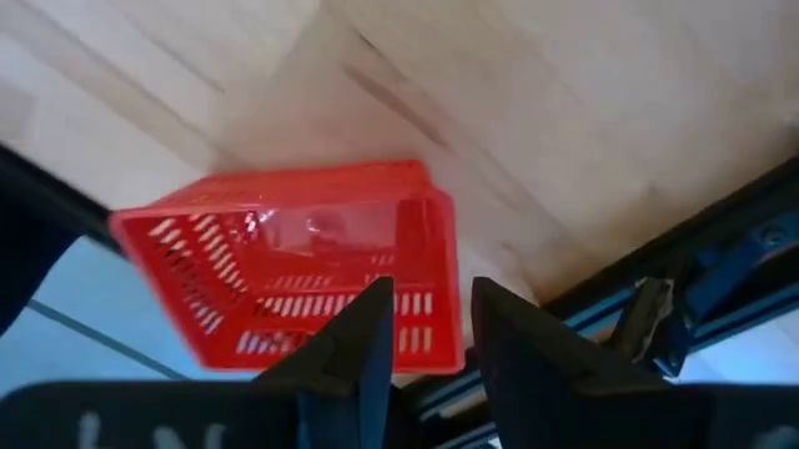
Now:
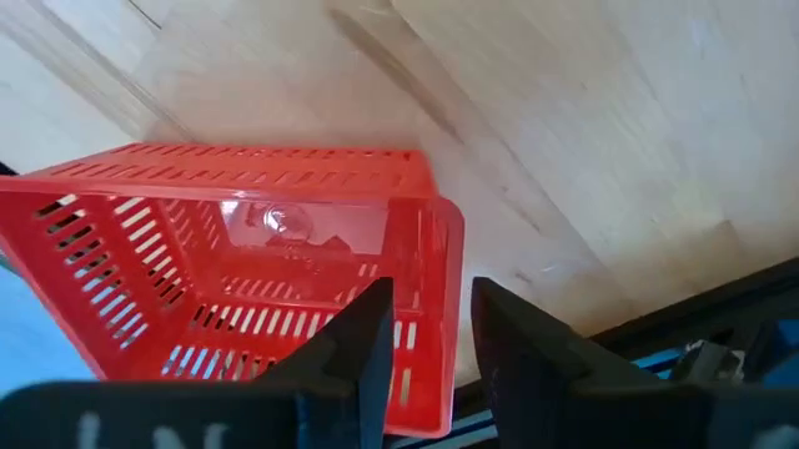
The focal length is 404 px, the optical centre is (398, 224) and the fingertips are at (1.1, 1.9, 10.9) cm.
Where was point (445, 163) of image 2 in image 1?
[440, 167]
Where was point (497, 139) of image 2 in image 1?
[477, 146]
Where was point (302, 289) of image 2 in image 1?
[337, 278]
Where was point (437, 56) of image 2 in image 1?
[425, 92]
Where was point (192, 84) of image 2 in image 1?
[247, 129]
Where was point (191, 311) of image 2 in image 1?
[252, 303]
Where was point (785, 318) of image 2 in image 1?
[700, 250]
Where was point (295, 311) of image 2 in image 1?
[334, 295]
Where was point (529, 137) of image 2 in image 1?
[500, 143]
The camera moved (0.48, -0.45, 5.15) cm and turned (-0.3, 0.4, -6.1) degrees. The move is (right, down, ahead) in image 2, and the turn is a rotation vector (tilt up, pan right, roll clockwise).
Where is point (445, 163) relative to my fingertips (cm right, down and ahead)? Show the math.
Same point in image 1: (440, 167)
Lens distortion: small
Without the rotation = (440, 167) rotated by (0.3, -0.4, 6.1) degrees = (443, 170)
Shift in y = 170 - 163 = 7 px, too small to triangulate
Estimated depth: about 14.7 cm
Right of the camera = (x - centre x) * depth / focal length = (445 - 398) * 14.7 / 404 = 1.7 cm
Down from the camera = (y - centre y) * depth / focal length = (163 - 224) * 14.7 / 404 = -2.2 cm
Offset = (right, down, depth) - fingertips = (1.7, -2.2, 14.7) - (1.1, 1.9, 10.9) = (0.6, -4.1, 3.8) cm
Would the fingertips close on that exact spot? no
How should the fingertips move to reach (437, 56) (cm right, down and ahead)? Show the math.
Same point in image 1: (425, 92)
Lens distortion: small
Without the rotation = (425, 92) rotated by (0.3, -0.4, 6.1) degrees = (436, 93)
Shift in y = 93 - 56 = 37 px
Pixels from centre = 93 - 224 = -131 px
Depth = (focal length * move down - pixels from centre * move ahead) / shift = (404 * (-0.45) - (-131) * 5.15) / 37 = (-181.8 - (-674.65)) / 37 = 492.85 / 37 = 13.3 cm
Right of the camera = (x - centre x) * depth / focal length = (437 - 398) * 13.3 / 404 = 1.3 cm
Down from the camera = (y - centre y) * depth / focal length = (56 - 224) * 13.3 / 404 = -5.5 cm
Offset = (right, down, depth) - fingertips = (1.3, -5.5, 13.3) - (1.1, 1.9, 10.9) = (0.2, -7.4, 2.4) cm
Would the fingertips close on that exact spot? no
